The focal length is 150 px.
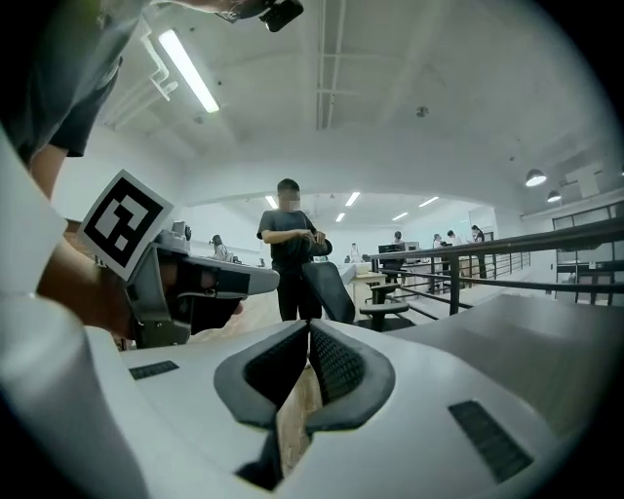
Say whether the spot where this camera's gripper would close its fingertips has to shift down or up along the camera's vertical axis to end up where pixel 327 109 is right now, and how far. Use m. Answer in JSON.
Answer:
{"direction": "up", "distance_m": 2.401}

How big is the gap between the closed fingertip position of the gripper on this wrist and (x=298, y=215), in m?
1.290

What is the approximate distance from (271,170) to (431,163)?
331.6 cm

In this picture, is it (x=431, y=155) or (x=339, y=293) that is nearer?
(x=339, y=293)

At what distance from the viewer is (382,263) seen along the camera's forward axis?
247.2 centimetres

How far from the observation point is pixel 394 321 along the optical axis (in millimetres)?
1010

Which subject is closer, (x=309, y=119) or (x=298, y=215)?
(x=298, y=215)

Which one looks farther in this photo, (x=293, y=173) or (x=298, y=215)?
(x=293, y=173)

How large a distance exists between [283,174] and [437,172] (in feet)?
10.686

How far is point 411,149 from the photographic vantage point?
233.9 cm

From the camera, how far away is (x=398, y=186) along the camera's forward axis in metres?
2.556

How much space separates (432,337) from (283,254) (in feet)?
3.636

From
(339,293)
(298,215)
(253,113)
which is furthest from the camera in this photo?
(253,113)

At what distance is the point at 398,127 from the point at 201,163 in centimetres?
414.8

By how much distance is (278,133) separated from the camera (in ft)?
8.034

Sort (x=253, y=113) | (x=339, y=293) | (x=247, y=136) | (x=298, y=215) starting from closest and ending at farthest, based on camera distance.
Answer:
(x=339, y=293)
(x=298, y=215)
(x=253, y=113)
(x=247, y=136)

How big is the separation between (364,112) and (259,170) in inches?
88.69

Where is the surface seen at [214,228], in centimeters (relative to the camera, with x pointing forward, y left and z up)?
(349.1, 246.7, 44.2)

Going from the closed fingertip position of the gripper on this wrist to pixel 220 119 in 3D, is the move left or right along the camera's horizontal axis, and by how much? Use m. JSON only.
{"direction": "left", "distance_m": 1.531}

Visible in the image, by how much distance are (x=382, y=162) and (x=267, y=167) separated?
86.96 inches

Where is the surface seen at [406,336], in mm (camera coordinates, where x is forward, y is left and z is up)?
(325, -268, -251)

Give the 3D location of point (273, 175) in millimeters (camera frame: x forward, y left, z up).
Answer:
(2553, 642, 1286)

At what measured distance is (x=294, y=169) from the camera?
2546 mm

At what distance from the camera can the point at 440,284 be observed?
2.542m

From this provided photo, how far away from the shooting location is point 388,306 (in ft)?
2.146

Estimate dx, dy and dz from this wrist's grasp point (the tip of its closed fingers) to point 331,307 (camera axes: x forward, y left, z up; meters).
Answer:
(0.796, -0.159, -0.346)

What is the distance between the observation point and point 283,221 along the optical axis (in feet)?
4.174
